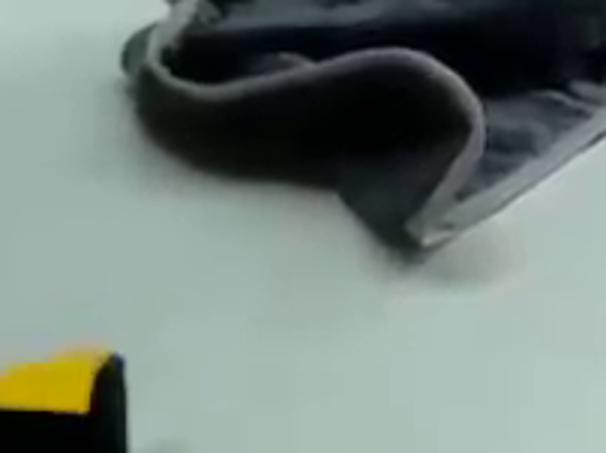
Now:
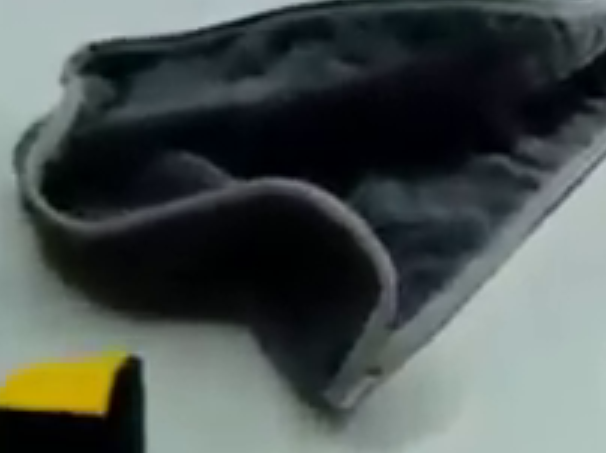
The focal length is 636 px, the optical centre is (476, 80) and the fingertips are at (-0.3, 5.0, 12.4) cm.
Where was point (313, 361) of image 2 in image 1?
[402, 196]
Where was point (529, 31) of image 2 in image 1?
out of view
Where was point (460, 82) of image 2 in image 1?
[529, 26]
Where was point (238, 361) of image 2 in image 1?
[323, 215]
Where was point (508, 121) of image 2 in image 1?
[566, 65]
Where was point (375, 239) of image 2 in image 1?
[472, 96]
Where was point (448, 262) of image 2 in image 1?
[513, 157]
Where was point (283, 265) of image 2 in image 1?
[382, 126]
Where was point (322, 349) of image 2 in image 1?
[412, 184]
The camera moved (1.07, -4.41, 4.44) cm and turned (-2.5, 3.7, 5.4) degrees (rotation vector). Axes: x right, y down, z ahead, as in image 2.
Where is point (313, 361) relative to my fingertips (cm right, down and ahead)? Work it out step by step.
Same point in image 1: (402, 196)
Lens distortion: too large to triangulate
Depth by eye ≈ 16.6 cm
Right of the camera ≈ -4.7 cm
Down from the camera ≈ 8.1 cm
Offset = (right, down, depth) − fingertips = (-4.7, 8.1, 16.6) − (-0.3, 5.0, 12.4) = (-4.4, 3.1, 4.2) cm
Would the fingertips close on that exact spot? no
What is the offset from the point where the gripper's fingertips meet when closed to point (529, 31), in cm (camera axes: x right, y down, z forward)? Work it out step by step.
Same point in image 1: out of view, so can't triangulate
Depth by eye ≈ 28.8 cm
Right of the camera = (x − centre x) × depth / focal length = (529 − 476) × 28.8 / 636 = 2.4 cm
Down from the camera = (y − centre y) × depth / focal length = (31 − 80) × 28.8 / 636 = -2.2 cm
Offset = (right, down, depth) − fingertips = (2.4, -2.2, 28.8) − (-0.3, 5.0, 12.4) = (2.7, -7.2, 16.4) cm
Would the fingertips close on that exact spot? no
